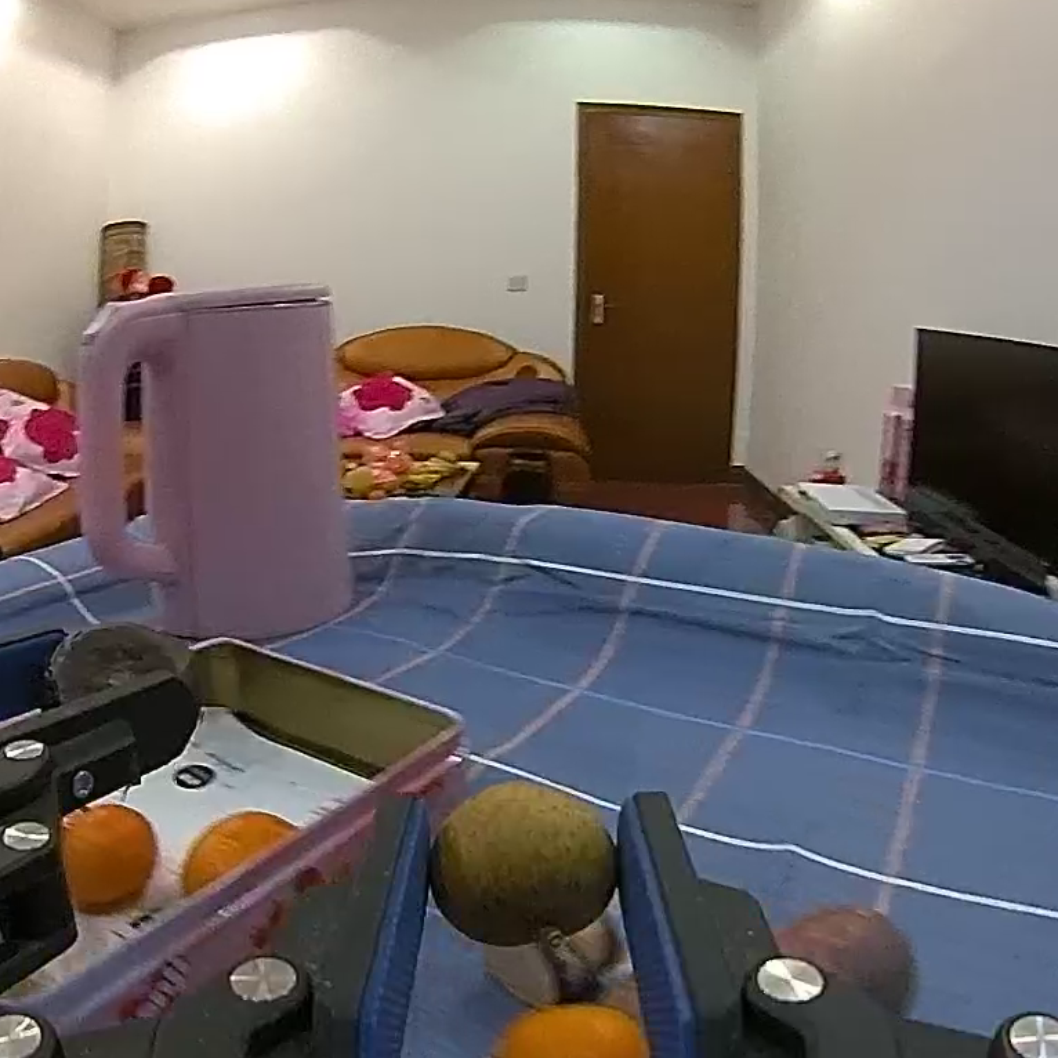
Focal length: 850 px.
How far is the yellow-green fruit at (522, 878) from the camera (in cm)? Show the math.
True span ≈ 2.3 cm
Opposite edges: (522, 783), (522, 944)
Apparent span = 944 − 783 = 161 px
Depth = focal length × true span ÷ apparent span = 850 × 2.3 ÷ 161 = 12.1 cm
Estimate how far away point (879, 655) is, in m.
0.414
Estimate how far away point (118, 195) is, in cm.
402.7
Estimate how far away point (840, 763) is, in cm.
36.8
